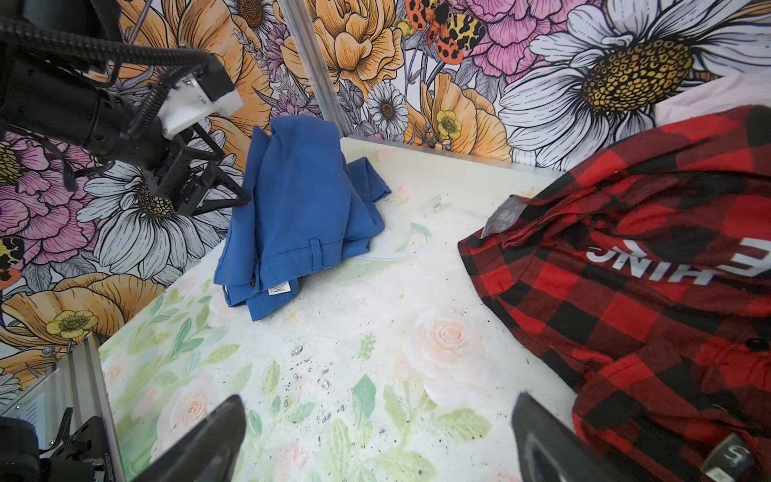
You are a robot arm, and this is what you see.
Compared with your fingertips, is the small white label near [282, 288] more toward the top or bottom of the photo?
top
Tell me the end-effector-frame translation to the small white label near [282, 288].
left 14.6 centimeters, down 15.1 centimeters and forward 29.8 centimeters
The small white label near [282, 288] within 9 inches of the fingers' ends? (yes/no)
no
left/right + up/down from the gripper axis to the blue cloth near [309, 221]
left 10.1 centimeters and down 5.9 centimeters
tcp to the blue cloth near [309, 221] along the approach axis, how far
33.1 centimeters
